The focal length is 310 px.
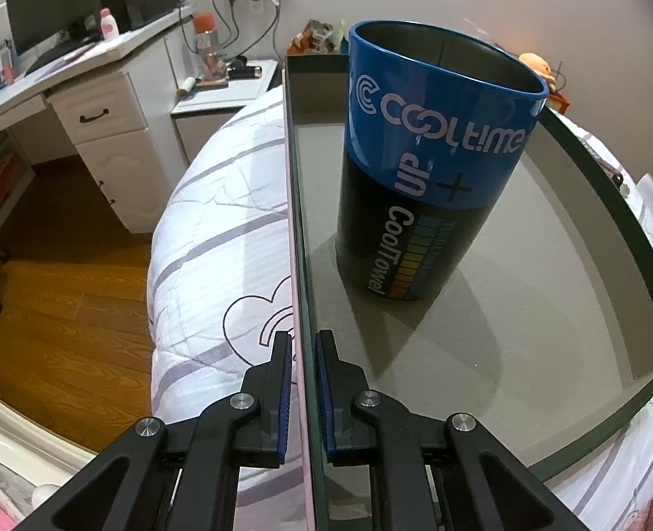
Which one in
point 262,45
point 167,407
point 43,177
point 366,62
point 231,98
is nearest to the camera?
point 366,62

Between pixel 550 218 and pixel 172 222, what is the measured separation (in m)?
0.282

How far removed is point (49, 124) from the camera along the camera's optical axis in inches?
42.11

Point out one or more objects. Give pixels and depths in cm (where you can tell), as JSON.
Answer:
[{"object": "bed", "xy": [216, 253], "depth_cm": 16.4}, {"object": "shallow box", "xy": [604, 213]}, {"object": "blue-and-black can", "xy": [430, 168], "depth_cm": 8.3}]

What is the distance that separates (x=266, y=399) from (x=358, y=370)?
0.029m

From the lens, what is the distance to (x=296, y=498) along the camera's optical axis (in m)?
0.101

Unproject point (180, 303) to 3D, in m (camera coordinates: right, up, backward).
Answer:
(-0.076, -0.021, -0.148)

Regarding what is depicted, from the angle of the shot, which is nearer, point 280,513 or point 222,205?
point 280,513

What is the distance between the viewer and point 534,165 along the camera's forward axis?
23.3cm

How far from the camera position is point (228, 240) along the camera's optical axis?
169 mm

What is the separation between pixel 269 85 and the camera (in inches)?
35.78

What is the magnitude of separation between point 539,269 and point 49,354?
1300mm

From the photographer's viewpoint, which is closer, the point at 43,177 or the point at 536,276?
the point at 536,276

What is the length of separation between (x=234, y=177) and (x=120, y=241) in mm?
1098

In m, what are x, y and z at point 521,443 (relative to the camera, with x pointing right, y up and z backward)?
(0.100, -0.088, -0.111)

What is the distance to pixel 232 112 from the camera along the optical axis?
2.642 ft

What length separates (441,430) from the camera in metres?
0.071

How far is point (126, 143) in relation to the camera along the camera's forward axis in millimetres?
697
